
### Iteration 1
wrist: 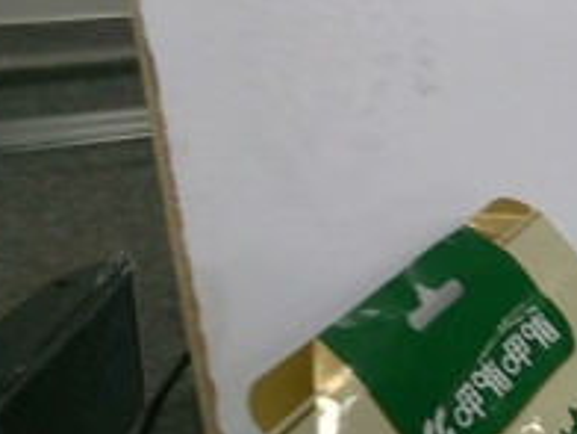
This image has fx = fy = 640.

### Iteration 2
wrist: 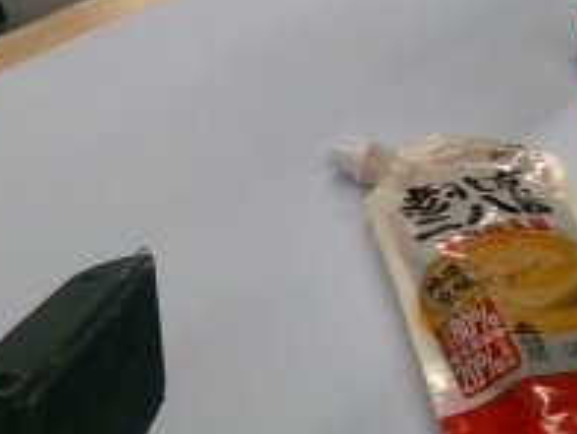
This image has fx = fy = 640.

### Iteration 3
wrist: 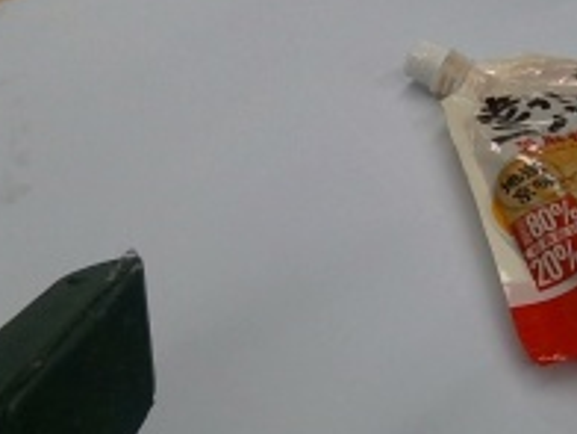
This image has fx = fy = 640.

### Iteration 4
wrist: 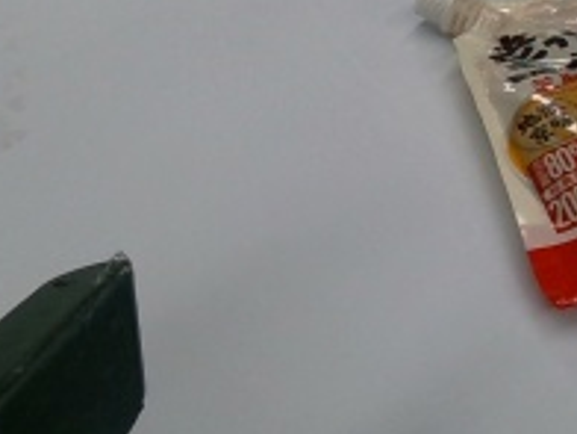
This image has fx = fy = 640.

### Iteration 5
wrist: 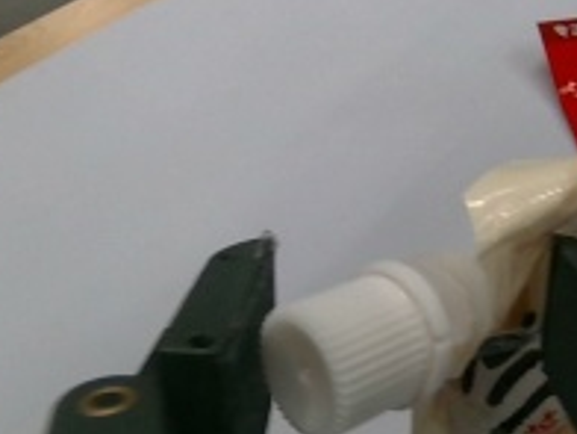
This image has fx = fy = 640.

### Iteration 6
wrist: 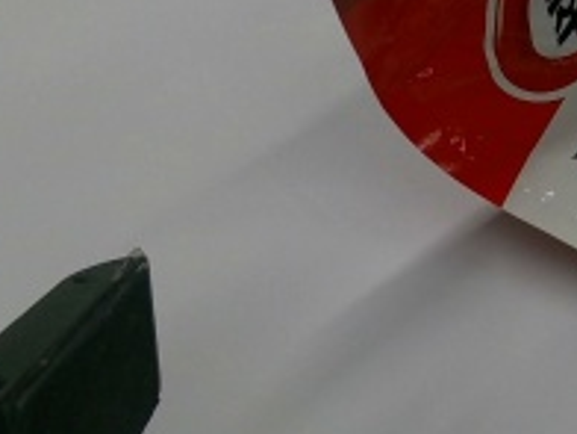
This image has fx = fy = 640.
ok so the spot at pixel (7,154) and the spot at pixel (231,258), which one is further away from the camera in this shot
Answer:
spot at pixel (7,154)
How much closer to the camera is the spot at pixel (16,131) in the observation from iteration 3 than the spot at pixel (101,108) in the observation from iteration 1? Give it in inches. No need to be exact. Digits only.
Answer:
41
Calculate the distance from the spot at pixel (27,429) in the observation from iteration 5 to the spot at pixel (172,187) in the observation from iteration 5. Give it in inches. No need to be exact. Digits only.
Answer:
5
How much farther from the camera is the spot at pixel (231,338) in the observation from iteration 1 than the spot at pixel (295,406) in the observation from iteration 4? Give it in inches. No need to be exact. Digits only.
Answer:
1
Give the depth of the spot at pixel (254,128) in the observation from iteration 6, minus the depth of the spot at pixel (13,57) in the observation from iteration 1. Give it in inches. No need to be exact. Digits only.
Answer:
-47
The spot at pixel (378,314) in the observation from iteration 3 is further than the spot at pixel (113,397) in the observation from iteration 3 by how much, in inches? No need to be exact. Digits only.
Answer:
5
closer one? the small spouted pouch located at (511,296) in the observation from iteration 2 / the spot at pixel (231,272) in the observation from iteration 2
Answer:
small spouted pouch located at (511,296) in the observation from iteration 2
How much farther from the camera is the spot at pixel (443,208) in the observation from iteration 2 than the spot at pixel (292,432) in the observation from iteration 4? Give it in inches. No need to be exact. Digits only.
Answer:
4
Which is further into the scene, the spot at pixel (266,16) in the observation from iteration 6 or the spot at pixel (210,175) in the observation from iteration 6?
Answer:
spot at pixel (266,16) in the observation from iteration 6
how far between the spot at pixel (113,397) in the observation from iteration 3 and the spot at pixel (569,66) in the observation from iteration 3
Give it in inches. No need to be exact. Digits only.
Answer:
10
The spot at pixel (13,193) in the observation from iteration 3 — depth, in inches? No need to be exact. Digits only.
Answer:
11
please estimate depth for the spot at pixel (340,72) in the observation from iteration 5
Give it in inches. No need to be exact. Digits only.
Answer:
15
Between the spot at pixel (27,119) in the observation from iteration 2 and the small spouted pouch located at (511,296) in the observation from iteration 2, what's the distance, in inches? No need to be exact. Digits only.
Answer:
11
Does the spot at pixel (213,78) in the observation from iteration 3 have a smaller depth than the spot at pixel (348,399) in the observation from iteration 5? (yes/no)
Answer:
No
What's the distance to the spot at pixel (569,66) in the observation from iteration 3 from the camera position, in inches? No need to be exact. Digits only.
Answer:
11
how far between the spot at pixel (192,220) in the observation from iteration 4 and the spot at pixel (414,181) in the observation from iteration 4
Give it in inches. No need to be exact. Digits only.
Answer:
3
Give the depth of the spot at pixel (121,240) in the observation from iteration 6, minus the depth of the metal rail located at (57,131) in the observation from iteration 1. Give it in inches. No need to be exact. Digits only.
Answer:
-41
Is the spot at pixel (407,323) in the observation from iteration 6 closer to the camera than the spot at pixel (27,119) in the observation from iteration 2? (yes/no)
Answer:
Yes
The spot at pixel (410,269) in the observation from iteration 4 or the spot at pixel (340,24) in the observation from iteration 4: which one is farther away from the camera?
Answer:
spot at pixel (340,24) in the observation from iteration 4
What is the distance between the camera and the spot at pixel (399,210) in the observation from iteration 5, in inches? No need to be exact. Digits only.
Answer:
12
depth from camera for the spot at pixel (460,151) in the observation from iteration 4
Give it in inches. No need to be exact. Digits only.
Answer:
9
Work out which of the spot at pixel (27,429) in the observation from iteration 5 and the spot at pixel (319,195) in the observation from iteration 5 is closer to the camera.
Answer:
spot at pixel (27,429) in the observation from iteration 5
